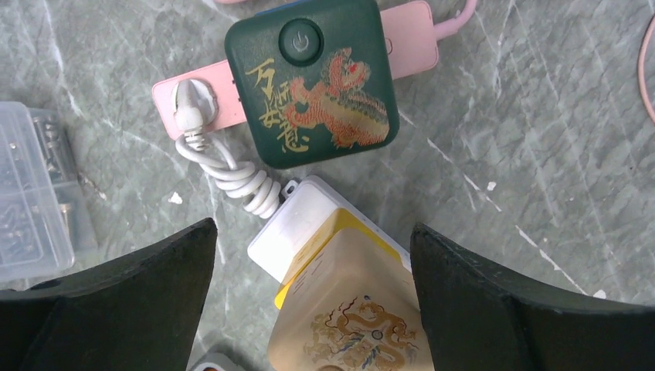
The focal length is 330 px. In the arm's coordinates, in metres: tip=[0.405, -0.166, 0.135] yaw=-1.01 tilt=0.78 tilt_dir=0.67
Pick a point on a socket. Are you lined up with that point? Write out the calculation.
Socket: at (297, 224)
Going straight down, the gripper lands at: (330, 201)
Gap right in the image: about -0.021 m
Gap up in the image: about -0.016 m
Image right, in the arm's axes = (cos(yaw), sin(yaw)) = (cos(-1.01), sin(-1.01)) = (0.532, -0.847)
Image up, in the arm's axes = (-sin(yaw), cos(yaw)) = (0.847, 0.532)
Move = gap right * image right + gap up * image up = -0.021 * (0.532, -0.847) + (-0.016) * (0.847, 0.532) = (-0.025, 0.009) m
Goal = tip + move = (0.405, -0.166) + (-0.025, 0.009) = (0.380, -0.157) m
Length of the move = sqrt((-0.025)^2 + 0.009^2) = 0.027 m
Lined up (within 0.02 m)? 0.027 >= 0.02, so no
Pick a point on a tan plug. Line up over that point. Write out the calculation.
Tan plug: at (355, 308)
Going straight down, the gripper lands at: (330, 201)
Gap right in the image: about 0.020 m
Gap up in the image: about -0.027 m
Image right, in the arm's axes = (cos(yaw), sin(yaw)) = (cos(-1.01), sin(-1.01)) = (0.532, -0.847)
Image up, in the arm's axes = (-sin(yaw), cos(yaw)) = (0.847, 0.532)
Move = gap right * image right + gap up * image up = 0.020 * (0.532, -0.847) + (-0.027) * (0.847, 0.532) = (-0.012, -0.031) m
Goal = tip + move = (0.405, -0.166) + (-0.012, -0.031) = (0.393, -0.197) m
Length of the move = sqrt((-0.012)^2 + (-0.031)^2) = 0.033 m
Lined up to begin with (within 0.02 m)? 0.033 >= 0.02, so no
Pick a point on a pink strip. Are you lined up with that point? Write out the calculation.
Pink strip: at (229, 107)
Going straight down, the gripper lands at: (330, 201)
Gap right in the image: about -0.074 m
Gap up in the image: about 0.063 m
Image right, in the arm's axes = (cos(yaw), sin(yaw)) = (cos(-1.01), sin(-1.01)) = (0.532, -0.847)
Image up, in the arm's axes = (-sin(yaw), cos(yaw)) = (0.847, 0.532)
Move = gap right * image right + gap up * image up = -0.074 * (0.532, -0.847) + 0.063 * (0.847, 0.532) = (0.014, 0.096) m
Goal = tip + move = (0.405, -0.166) + (0.014, 0.096) = (0.419, -0.070) m
Length of the move = sqrt(0.014^2 + 0.096^2) = 0.097 m
Lined up (within 0.02 m)? 0.097 >= 0.02, so no
